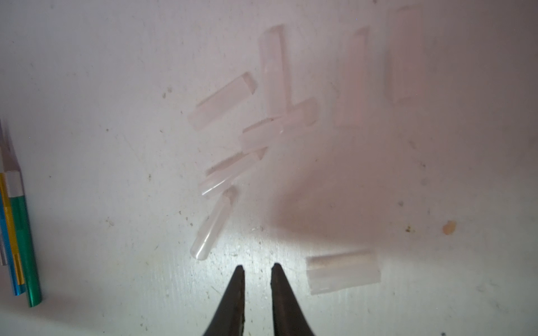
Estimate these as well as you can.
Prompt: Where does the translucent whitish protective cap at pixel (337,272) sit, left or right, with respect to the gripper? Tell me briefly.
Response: Should be right.

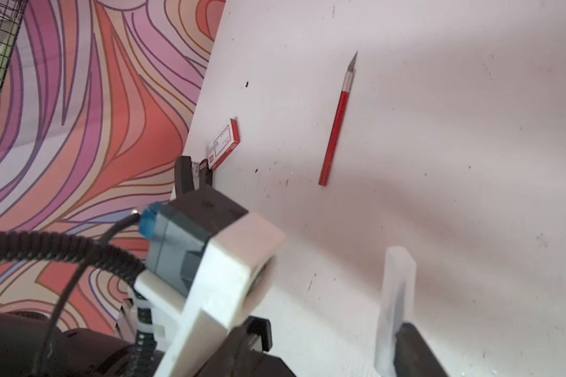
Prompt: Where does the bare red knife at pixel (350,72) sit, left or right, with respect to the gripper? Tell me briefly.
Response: Should be right.

